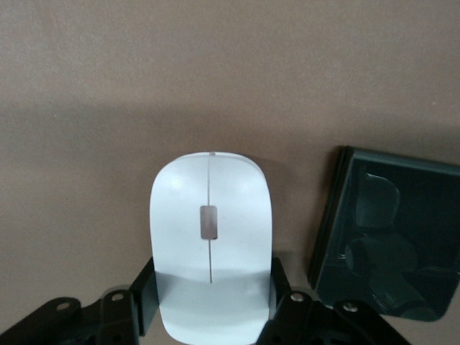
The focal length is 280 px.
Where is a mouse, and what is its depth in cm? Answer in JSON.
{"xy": [211, 231], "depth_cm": 13.0}
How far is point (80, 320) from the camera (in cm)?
10.6
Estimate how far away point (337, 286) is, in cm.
14.4
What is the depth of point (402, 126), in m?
0.14
